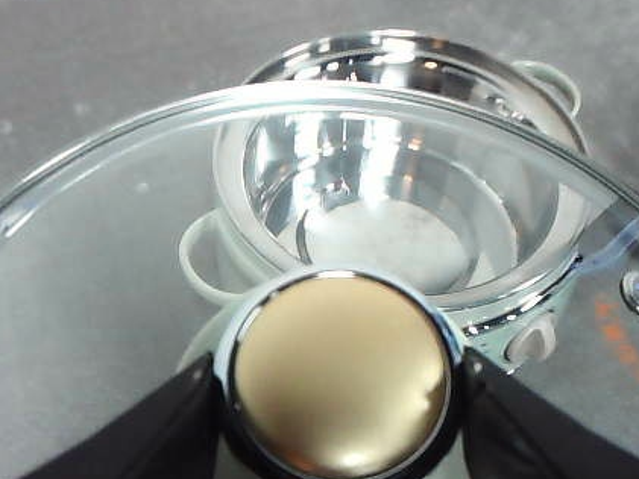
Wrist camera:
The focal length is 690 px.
- Roughly how much farther back than the surface at [443, 266] is the surface at [96, 228]? (in metres)
- Just about 0.107m.
- Camera distance of the surface at [108, 155]? (in metres)
- 0.202m or so.
- The surface at [90, 334]: more than 0.3m from the lens or not? Yes or no?
- Yes.
- The surface at [90, 334] is how far from the surface at [26, 350]? (in metres)
- 0.043m or so.
- Depth estimate for the surface at [144, 258], please. (in metres)
- About 0.511m.
- Please compute the straight-line distance between the surface at [108, 155] and the surface at [96, 228]. (in metres)
- Roughly 0.337m in a straight line.
- Depth estimate for the surface at [14, 405], please. (in metres)
- The camera is 0.462m from the surface at [14, 405].
